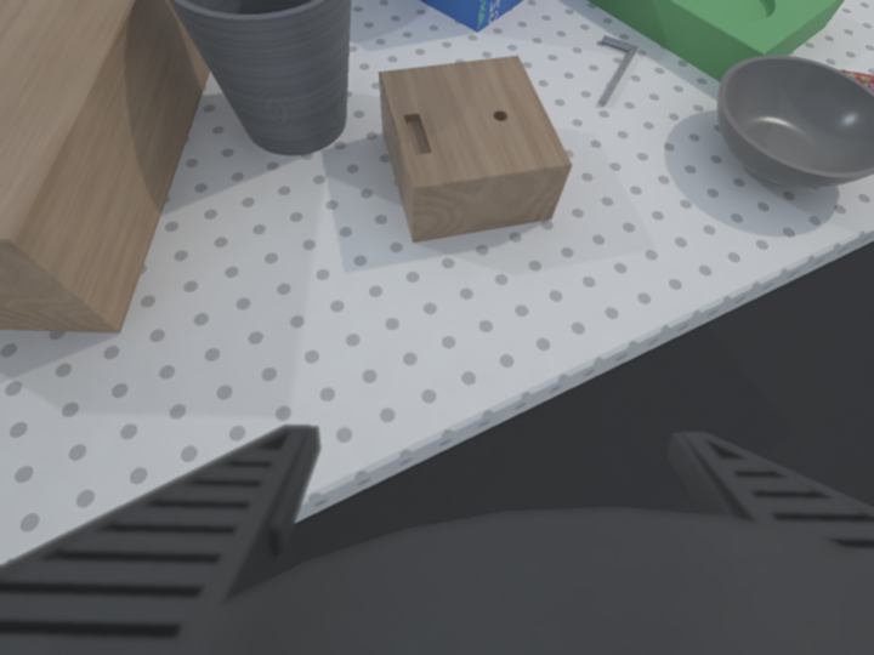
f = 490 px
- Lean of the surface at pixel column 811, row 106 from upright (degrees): 40
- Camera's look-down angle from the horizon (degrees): 63
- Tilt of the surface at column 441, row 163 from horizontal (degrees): 0
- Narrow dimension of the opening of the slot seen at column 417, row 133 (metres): 0.007
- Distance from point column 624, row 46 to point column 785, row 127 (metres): 0.103
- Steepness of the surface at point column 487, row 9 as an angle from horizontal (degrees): 90
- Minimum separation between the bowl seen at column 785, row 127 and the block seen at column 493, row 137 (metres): 0.091
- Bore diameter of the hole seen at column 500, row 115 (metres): 0.007
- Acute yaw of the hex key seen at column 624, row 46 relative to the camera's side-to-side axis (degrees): 62
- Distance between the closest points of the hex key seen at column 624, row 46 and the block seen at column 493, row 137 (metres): 0.054
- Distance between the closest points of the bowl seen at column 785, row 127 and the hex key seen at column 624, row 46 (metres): 0.054
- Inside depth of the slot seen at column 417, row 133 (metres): 0.004
